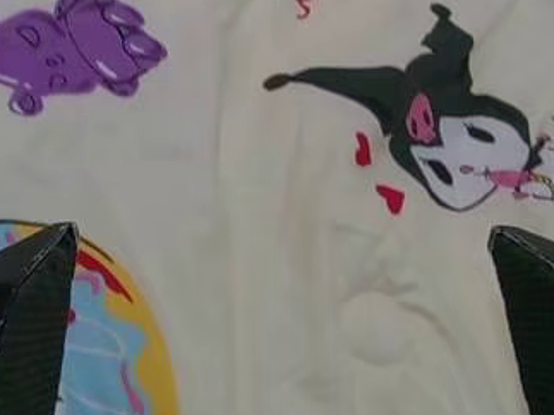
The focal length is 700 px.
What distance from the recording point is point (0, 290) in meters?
0.09

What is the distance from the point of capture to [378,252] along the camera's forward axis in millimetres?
414

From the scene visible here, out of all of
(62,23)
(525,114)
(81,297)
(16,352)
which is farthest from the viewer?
(525,114)

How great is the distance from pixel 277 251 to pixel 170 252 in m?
0.06

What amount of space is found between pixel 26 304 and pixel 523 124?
1.811 feet

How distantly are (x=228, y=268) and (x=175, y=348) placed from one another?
2.27 inches

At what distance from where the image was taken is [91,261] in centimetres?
33.3

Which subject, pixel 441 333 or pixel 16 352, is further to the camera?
pixel 441 333

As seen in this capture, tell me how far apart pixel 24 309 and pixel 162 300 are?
25.3 cm

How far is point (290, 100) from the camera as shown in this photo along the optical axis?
1.560 ft

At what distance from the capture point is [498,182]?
51.4cm

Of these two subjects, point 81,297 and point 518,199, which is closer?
point 81,297

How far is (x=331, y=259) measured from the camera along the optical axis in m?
0.40

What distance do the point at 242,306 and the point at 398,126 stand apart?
0.22 m

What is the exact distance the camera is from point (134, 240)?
0.35 m

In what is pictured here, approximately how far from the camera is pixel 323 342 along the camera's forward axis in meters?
0.36

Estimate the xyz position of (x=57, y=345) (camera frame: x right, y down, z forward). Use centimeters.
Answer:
(-3.3, 2.0, 10.3)

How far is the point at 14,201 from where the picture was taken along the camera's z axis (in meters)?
0.33

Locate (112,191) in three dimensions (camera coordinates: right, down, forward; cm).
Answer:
(-8.8, -0.9, 36.4)

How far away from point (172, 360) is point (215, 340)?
0.03 m

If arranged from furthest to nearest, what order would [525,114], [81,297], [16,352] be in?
[525,114]
[81,297]
[16,352]

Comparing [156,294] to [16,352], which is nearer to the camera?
[16,352]

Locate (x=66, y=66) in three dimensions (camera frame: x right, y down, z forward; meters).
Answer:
(-0.128, -0.085, 0.409)
